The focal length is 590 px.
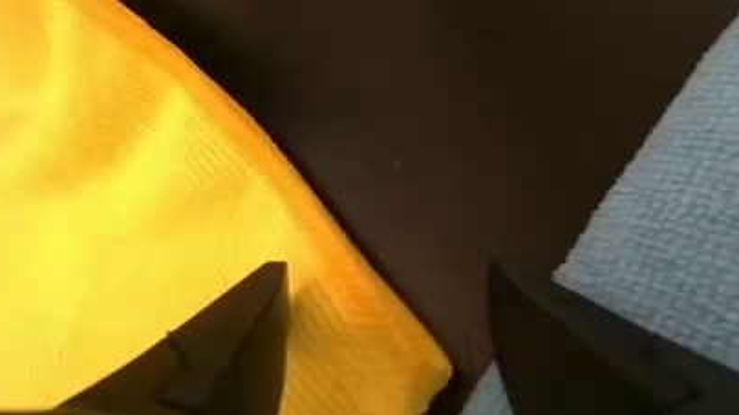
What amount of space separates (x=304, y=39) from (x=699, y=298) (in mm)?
94

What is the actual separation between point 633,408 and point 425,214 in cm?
5.3

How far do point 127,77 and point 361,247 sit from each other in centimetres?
7.3

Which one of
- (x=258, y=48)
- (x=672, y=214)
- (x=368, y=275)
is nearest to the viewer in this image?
(x=672, y=214)

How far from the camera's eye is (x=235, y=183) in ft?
0.410

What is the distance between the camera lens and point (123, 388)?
6.1 centimetres

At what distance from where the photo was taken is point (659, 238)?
8.9 centimetres

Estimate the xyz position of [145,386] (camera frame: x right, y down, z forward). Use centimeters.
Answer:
(-2.4, 1.9, 6.1)

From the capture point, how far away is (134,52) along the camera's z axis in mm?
136

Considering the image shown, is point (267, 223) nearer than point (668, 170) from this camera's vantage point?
No

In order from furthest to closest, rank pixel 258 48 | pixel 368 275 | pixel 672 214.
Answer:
pixel 258 48
pixel 368 275
pixel 672 214

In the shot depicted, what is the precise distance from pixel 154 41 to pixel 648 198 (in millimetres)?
111

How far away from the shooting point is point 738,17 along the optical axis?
3.98 inches

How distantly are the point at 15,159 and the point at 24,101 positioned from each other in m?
0.017

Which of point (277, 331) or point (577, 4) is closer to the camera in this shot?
point (277, 331)

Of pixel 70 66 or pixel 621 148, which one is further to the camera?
pixel 70 66

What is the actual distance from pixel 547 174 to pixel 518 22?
3.2 centimetres

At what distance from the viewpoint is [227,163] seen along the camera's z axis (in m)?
0.126

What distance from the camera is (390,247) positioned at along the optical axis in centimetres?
11.2

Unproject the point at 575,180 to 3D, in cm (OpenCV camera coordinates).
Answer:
(3.5, -0.5, 10.3)

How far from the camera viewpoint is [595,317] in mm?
83

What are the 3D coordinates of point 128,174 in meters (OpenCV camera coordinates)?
(-0.058, -0.008, 0.139)

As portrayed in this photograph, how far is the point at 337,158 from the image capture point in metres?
0.122
